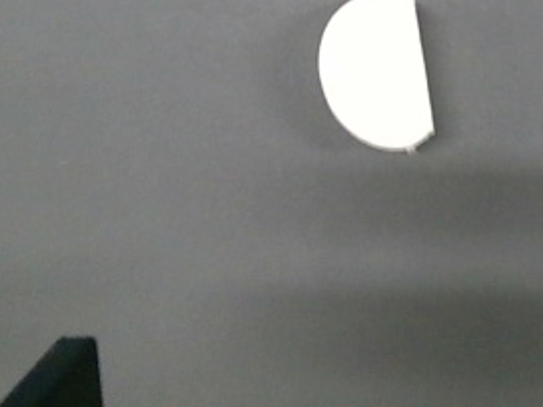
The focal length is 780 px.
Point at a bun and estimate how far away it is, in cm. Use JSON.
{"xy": [374, 74], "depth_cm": 31.7}
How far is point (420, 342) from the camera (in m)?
0.351
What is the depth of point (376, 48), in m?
0.316
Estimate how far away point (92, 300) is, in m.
0.347
